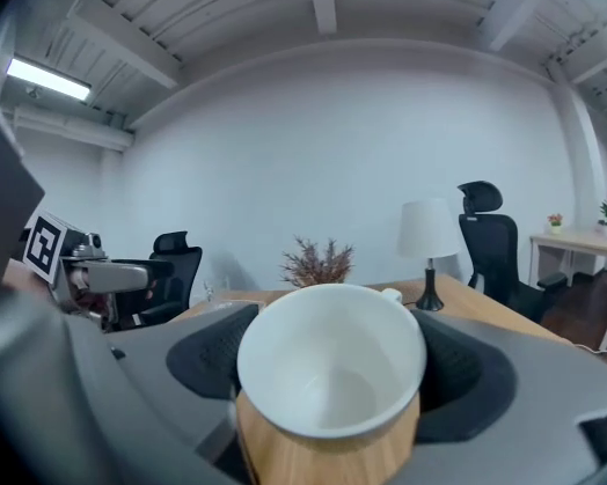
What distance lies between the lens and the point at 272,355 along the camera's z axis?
8.0 cm

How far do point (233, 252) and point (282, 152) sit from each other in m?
0.926

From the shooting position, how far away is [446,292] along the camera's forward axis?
0.537 m

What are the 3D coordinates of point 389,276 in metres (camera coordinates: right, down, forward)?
(0.623, 0.259, 1.180)

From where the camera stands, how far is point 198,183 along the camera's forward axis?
149.8 centimetres

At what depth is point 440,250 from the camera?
0.390m

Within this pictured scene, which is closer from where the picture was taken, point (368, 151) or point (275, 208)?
point (368, 151)

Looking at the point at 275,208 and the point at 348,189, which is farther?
the point at 275,208

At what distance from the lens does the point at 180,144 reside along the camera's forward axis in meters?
1.513

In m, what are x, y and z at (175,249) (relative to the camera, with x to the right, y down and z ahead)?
(-0.987, 0.072, 1.233)

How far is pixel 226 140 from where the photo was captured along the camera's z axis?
4.463 ft

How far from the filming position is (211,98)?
1346 mm

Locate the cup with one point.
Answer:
[333, 392]

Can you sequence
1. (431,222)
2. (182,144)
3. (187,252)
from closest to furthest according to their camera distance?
(431,222), (187,252), (182,144)

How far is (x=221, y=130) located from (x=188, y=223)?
0.938 m

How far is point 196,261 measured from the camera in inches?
46.56

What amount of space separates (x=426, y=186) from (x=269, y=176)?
1.189 metres

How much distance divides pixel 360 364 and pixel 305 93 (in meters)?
1.632
